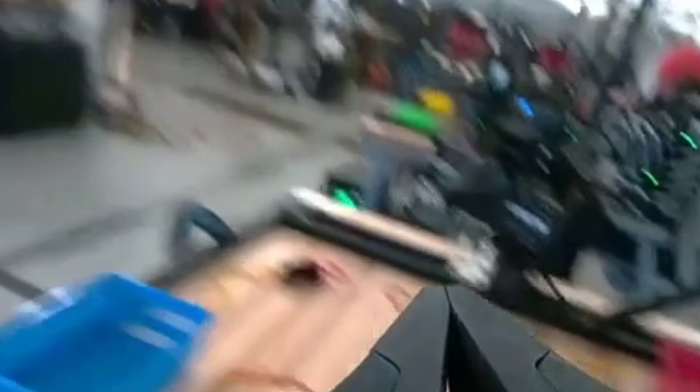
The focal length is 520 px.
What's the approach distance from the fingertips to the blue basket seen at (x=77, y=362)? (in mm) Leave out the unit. 271
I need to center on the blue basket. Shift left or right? left
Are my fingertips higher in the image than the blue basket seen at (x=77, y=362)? yes
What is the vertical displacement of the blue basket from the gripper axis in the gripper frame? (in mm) 207 down
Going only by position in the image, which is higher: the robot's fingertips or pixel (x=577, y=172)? pixel (x=577, y=172)
